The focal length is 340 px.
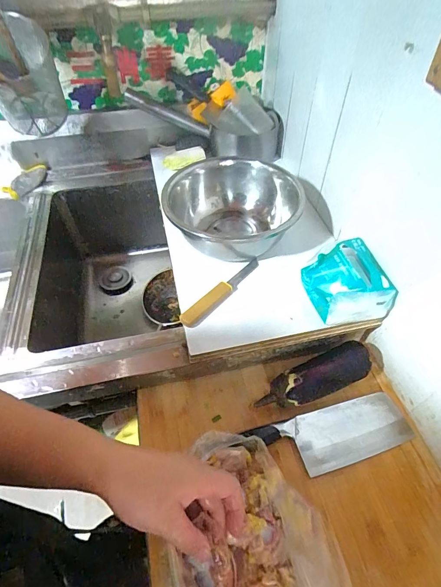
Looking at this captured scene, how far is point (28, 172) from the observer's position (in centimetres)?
81.3

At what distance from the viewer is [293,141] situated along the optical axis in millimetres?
721

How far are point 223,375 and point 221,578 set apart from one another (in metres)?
0.285

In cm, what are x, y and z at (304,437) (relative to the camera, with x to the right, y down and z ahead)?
(11.7, 20.1, 47.2)

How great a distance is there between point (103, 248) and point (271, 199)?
542mm

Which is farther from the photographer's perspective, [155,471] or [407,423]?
[407,423]

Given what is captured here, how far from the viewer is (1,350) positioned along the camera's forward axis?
51.5 centimetres

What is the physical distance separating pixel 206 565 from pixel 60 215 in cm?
82.9

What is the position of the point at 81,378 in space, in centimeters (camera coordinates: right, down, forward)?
(-19.9, 12.2, 48.4)

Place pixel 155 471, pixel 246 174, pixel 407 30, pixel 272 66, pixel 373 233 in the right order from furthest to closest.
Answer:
1. pixel 272 66
2. pixel 246 174
3. pixel 373 233
4. pixel 407 30
5. pixel 155 471

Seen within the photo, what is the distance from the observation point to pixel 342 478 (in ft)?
1.461

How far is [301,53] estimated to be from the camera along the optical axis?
0.626 metres

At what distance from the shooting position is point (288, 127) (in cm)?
71.5

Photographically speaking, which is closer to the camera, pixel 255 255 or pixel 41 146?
pixel 255 255

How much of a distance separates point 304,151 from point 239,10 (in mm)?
330

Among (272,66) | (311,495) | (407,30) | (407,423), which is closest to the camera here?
(407,30)

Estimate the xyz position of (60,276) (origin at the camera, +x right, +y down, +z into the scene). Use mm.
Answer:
(-420, -45, 891)

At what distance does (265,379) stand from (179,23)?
2.387 feet

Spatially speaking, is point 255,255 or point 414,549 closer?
point 414,549

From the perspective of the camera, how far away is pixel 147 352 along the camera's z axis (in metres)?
0.513

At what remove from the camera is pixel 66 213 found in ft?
2.845

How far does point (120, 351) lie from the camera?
0.513 m

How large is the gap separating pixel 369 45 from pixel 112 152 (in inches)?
24.34
